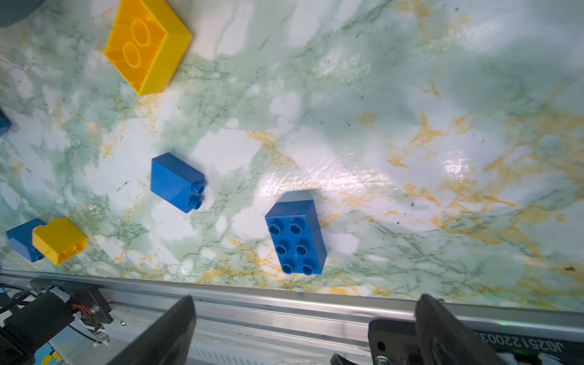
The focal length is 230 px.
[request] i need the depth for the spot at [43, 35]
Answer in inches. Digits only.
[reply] 7.7
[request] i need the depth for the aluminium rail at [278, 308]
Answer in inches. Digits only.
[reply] 9.1
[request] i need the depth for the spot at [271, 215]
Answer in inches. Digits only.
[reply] 6.3
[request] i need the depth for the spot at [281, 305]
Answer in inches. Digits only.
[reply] 8.8
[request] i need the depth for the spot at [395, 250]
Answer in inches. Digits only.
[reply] 6.1
